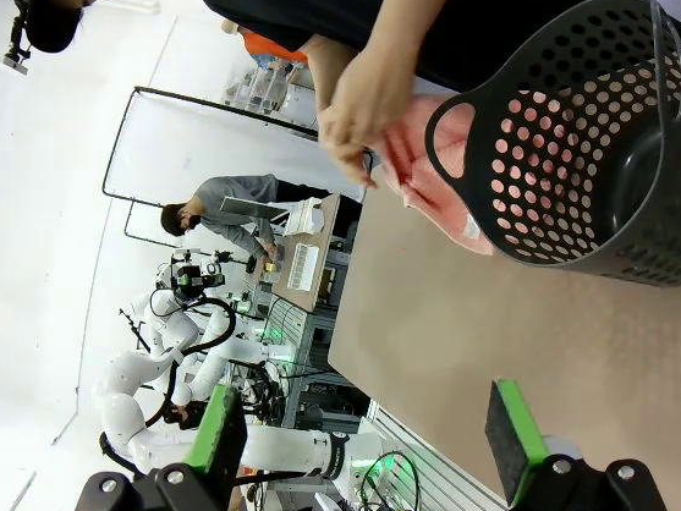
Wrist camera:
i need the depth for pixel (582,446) 41.6 cm
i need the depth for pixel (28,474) 282.5 cm
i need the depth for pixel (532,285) 57.5 cm
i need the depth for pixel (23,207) 362.7 cm
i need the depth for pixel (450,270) 78.7 cm
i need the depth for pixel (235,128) 384.7 cm
